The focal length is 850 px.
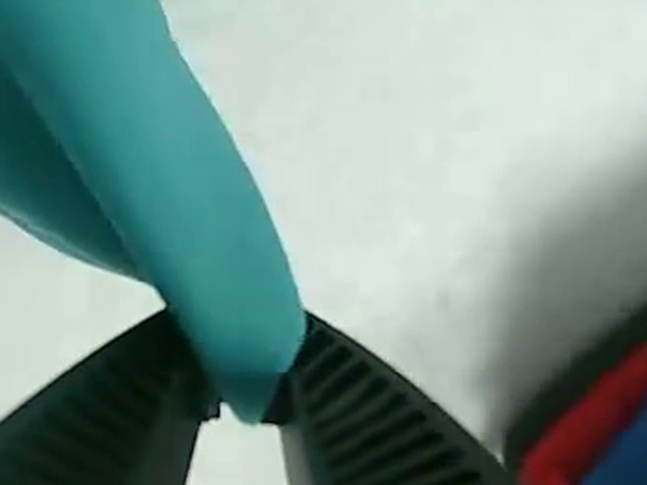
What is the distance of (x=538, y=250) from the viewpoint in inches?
9.25

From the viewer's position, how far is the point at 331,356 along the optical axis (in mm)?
120

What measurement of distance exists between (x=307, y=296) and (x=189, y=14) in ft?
0.258

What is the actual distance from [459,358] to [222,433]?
0.067 metres

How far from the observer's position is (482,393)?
239mm

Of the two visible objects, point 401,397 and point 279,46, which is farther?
point 279,46

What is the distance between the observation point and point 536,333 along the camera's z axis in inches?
9.41

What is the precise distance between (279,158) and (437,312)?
6.0cm

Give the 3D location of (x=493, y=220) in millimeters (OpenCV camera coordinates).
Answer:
(46, -6, 231)

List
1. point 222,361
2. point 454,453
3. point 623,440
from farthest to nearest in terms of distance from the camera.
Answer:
point 623,440 → point 222,361 → point 454,453

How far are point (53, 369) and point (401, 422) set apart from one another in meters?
0.136

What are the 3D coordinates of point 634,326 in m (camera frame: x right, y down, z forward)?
(0.087, 0.023, 0.244)

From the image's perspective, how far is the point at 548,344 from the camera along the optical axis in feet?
0.788

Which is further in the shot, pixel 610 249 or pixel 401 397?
pixel 610 249

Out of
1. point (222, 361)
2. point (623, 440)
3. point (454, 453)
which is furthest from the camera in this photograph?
point (623, 440)

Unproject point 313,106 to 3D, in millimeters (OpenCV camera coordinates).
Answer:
(-3, -35, 216)

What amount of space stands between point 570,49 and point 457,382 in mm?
95

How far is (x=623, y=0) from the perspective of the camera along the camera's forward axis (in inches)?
8.95

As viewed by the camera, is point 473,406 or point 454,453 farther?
point 473,406

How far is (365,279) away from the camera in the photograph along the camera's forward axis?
0.227 metres

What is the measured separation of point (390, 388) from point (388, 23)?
129 mm

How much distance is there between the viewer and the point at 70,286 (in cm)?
21.2

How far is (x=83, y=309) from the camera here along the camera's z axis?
214 millimetres
